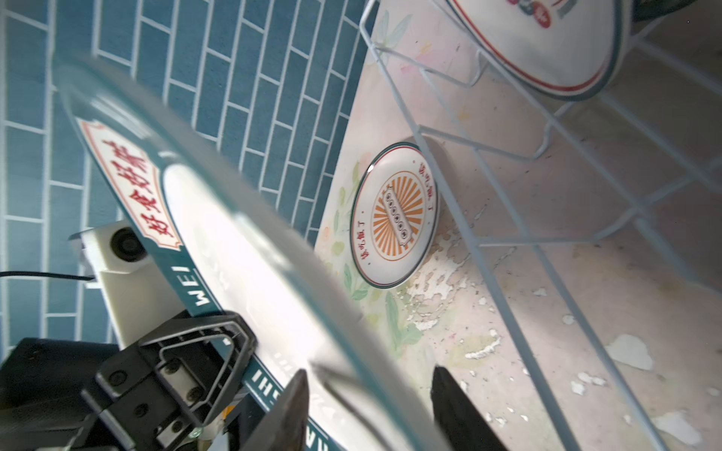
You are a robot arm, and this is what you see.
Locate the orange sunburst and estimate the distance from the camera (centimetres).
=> column 408, row 194, 33 centimeters
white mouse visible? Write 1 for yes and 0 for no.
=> 0
